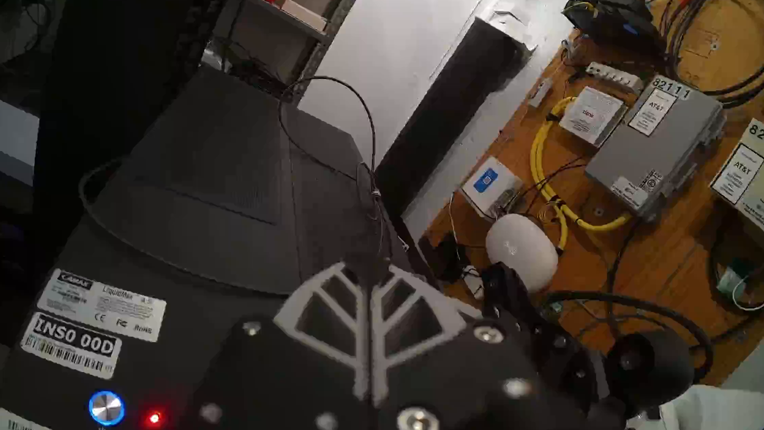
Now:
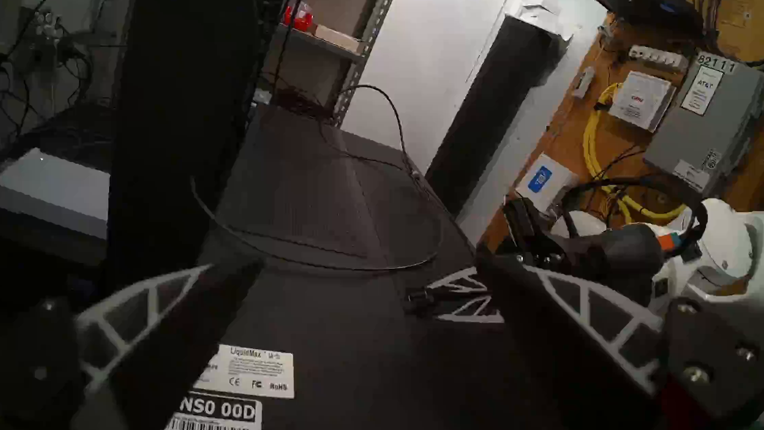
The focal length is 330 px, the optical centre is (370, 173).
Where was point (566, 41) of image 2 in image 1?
[530, 51]
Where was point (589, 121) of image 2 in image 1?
[540, 130]
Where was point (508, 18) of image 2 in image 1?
[478, 21]
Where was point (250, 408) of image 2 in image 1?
[109, 344]
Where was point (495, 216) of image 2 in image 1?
[441, 212]
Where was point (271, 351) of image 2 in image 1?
[144, 296]
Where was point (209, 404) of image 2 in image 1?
[71, 332]
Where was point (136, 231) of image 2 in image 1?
[60, 179]
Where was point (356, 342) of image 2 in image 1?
[238, 301]
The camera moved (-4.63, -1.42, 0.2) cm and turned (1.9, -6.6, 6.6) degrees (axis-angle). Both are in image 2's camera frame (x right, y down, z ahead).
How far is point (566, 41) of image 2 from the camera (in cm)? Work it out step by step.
Match in image 1: (530, 51)
Lens distortion: too large to triangulate
Depth ≈ 146.1 cm
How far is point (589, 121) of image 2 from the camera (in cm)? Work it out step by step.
Match in image 1: (540, 130)
Lens distortion: too large to triangulate
Depth ≈ 122.4 cm
